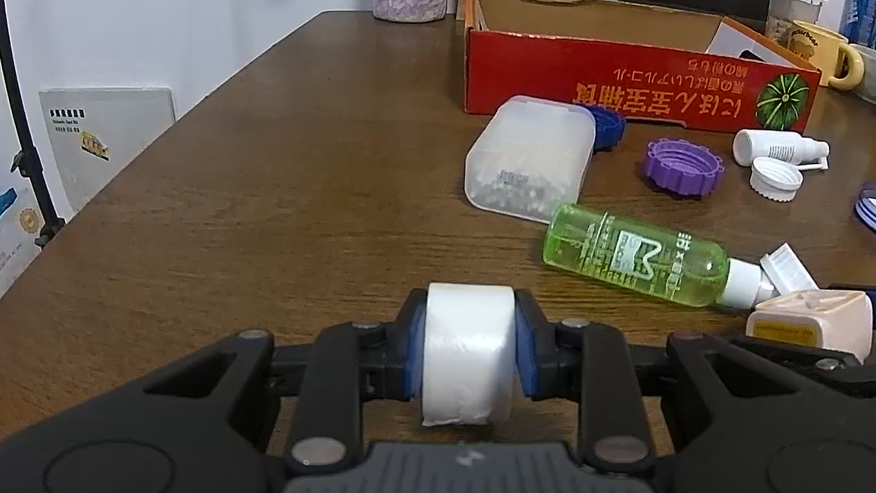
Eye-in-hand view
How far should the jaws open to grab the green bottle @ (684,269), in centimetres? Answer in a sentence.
The width across the green bottle @ (684,269) works out to 3.1 cm.

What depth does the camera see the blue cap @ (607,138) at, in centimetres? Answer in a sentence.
Measured from the camera, the blue cap @ (607,138) is 36.5 cm away.

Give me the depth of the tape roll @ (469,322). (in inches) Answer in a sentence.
From the lens, the tape roll @ (469,322) is about 5.1 in away.

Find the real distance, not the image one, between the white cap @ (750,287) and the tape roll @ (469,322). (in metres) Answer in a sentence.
In the real scene, the white cap @ (750,287) and the tape roll @ (469,322) are separated by 0.154 m, point to point.

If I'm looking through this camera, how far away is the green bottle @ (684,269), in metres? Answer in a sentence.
Seen from the camera, the green bottle @ (684,269) lies at a depth of 0.218 m.

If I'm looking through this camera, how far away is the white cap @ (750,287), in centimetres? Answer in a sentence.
The white cap @ (750,287) has a depth from the camera of 21.1 cm.

